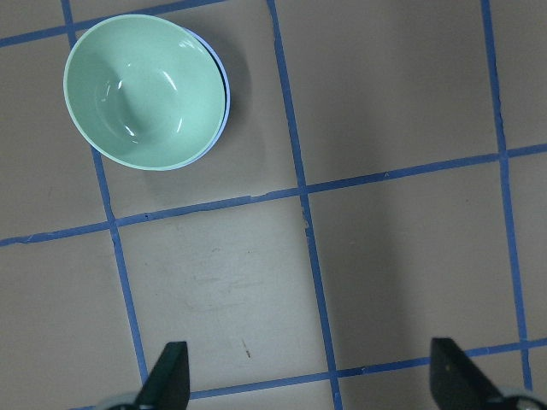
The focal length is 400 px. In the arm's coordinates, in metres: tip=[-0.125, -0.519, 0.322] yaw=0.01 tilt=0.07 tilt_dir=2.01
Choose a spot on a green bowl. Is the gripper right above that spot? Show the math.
Green bowl: pixel (143, 84)
Going straight down, the gripper lands at: (295, 238)
Offset right in the image ≈ -0.175 m
Offset up in the image ≈ 0.186 m
Image right, in the arm's axes = (cos(yaw), sin(yaw)) = (cos(0.01), sin(0.01)) = (1.000, 0.010)
Image up, in the arm's axes = (-sin(yaw), cos(yaw)) = (-0.010, 1.000)
Move = offset right * image right + offset up * image up = -0.175 * (1.000, 0.010) + 0.186 * (-0.010, 1.000) = (-0.177, 0.184) m
Goal = tip + move = (-0.125, -0.519) + (-0.177, 0.184) = (-0.302, -0.335) m
Distance to move = sqrt((-0.177)^2 + 0.184^2) = 0.255 m
Lined up (within 0.02 m)? 0.255 >= 0.02, so no
